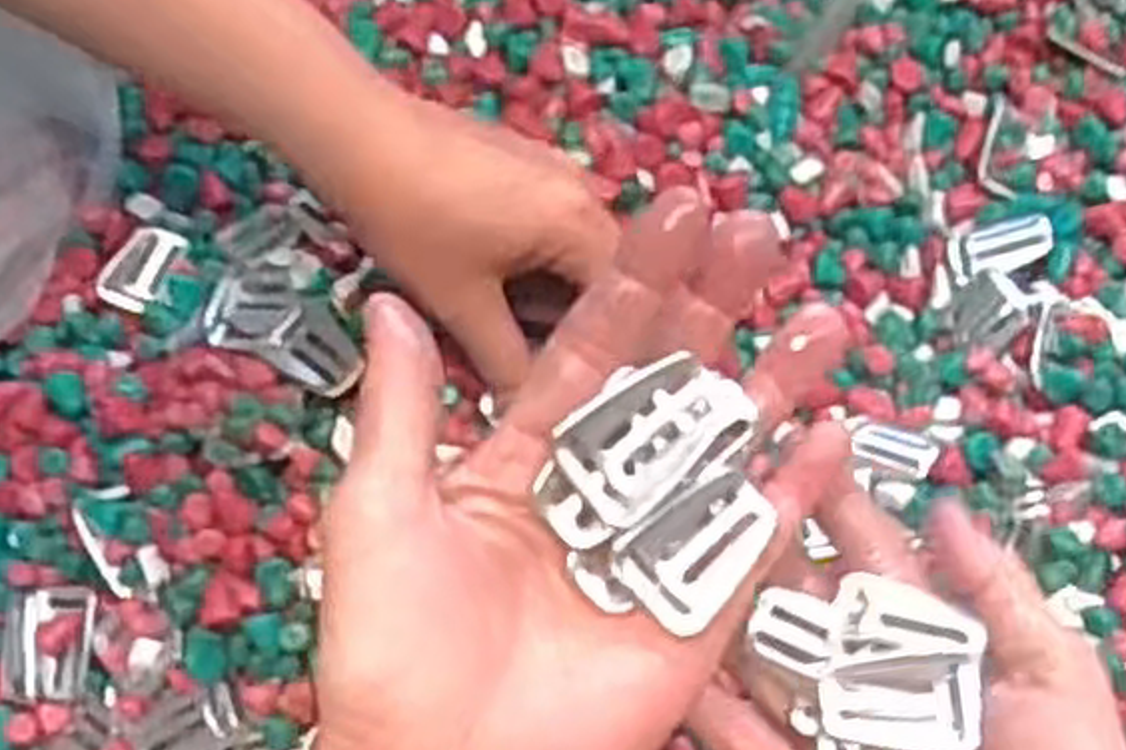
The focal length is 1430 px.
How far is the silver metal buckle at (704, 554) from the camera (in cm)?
32.9
